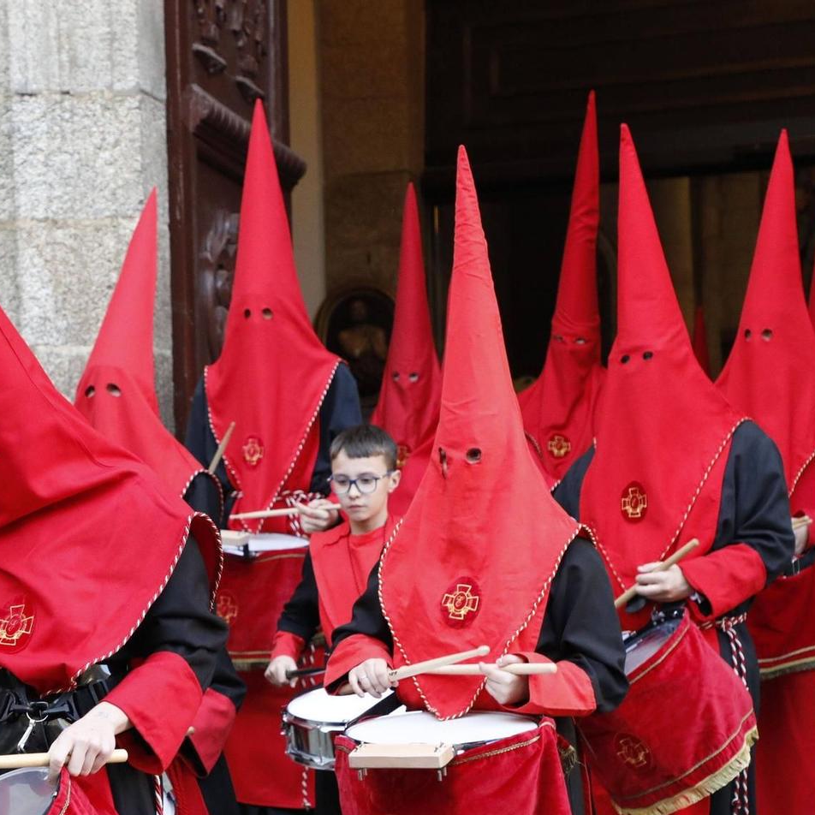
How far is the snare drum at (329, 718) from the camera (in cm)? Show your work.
Opposite edges: (288, 702), (377, 702)
True size ≈ 18.4 cm
Size in the image = 377 - 288 = 89 px
Focal length ≈ 2000 px
Depth = focal length · true size / size in the image = 2000 · 18.4 / 89 = 413.5 cm
